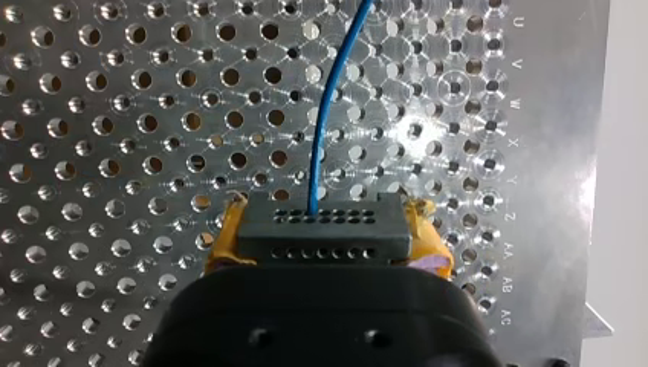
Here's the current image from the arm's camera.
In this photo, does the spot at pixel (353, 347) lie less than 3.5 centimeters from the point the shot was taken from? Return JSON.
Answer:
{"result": false}
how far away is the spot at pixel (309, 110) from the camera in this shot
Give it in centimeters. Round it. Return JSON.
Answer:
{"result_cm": 24}
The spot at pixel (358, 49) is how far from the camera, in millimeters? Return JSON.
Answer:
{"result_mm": 236}
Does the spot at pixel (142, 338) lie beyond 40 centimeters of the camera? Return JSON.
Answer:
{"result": false}
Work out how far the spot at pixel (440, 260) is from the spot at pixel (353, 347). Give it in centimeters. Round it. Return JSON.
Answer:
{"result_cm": 5}
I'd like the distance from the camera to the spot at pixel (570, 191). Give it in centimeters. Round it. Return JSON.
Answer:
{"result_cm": 27}
